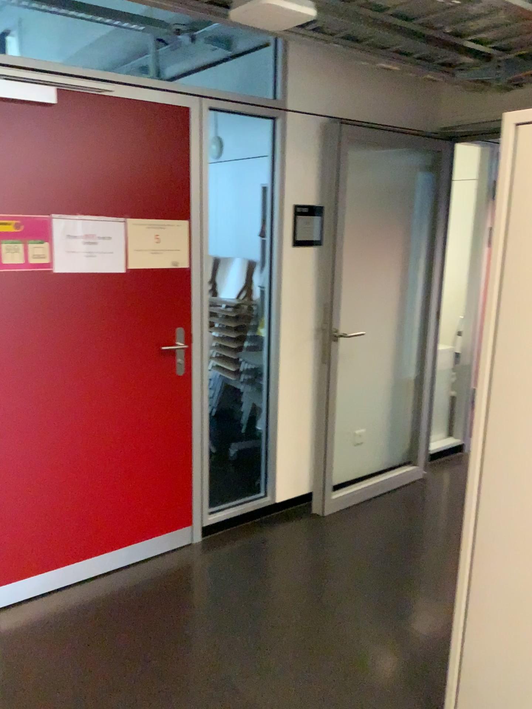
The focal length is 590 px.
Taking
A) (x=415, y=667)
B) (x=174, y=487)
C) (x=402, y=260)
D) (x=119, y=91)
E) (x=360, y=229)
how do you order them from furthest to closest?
1. (x=402, y=260)
2. (x=360, y=229)
3. (x=174, y=487)
4. (x=119, y=91)
5. (x=415, y=667)

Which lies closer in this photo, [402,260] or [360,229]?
[360,229]

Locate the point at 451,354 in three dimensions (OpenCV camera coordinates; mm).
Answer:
(1280, 54, 4051)

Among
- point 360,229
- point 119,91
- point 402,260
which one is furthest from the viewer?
point 402,260

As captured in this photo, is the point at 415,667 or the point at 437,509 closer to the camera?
the point at 415,667

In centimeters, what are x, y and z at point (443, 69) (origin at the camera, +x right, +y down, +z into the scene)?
(82, -128, 272)

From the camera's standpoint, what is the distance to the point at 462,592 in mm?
1752

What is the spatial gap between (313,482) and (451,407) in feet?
4.63

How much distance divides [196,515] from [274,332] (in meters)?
1.01

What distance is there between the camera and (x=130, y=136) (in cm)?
243

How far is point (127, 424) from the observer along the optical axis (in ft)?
8.75

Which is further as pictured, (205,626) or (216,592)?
(216,592)

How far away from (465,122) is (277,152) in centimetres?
128

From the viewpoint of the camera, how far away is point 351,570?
280 centimetres

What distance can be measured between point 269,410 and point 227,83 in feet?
9.92

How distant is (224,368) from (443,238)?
5.96 ft

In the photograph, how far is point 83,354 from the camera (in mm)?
2488

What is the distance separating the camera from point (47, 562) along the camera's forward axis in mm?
2564

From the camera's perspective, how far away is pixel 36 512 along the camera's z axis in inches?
98.0

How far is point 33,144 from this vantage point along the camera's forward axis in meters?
2.21

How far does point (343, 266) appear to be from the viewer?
3242 mm

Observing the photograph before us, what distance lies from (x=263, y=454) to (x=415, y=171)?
185 cm

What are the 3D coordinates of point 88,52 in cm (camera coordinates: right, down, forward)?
(-139, -232, 465)
